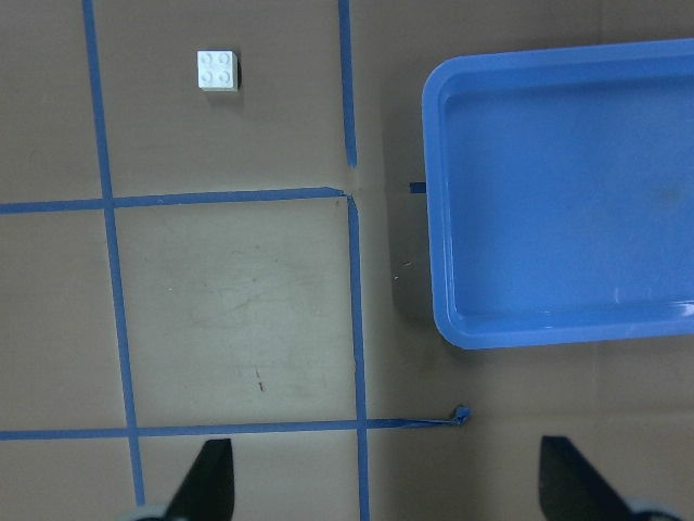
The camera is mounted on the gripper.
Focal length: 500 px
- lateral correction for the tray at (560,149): right
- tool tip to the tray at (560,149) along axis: 13.1 in
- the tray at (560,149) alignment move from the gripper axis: right 7.4 in / up 5.2 in
